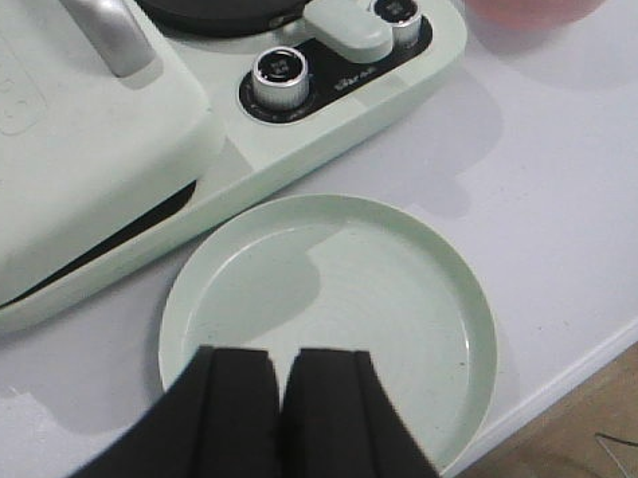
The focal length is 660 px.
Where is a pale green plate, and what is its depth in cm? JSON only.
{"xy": [347, 273], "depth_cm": 39.4}
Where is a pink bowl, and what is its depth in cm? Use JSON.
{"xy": [517, 8], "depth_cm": 44.4}
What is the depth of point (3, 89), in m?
0.332
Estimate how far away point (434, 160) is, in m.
0.441
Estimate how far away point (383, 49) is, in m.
0.354
